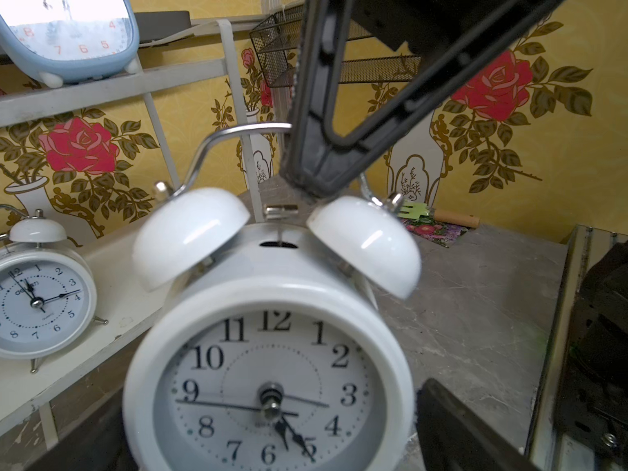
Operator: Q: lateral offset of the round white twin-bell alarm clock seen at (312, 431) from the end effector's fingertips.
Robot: 0.9 cm to the right.
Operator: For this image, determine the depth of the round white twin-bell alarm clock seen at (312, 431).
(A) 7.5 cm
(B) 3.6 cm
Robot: A
